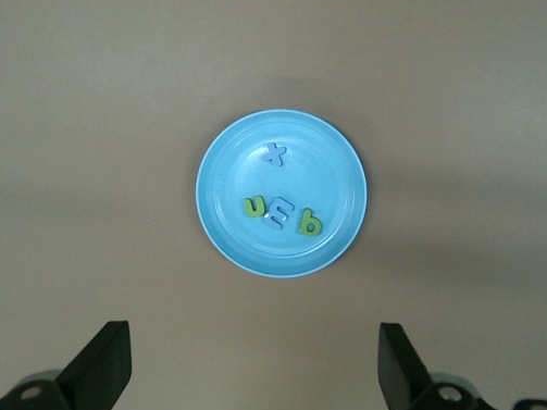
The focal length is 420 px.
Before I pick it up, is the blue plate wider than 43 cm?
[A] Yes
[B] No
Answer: B
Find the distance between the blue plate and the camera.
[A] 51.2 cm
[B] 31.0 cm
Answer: A
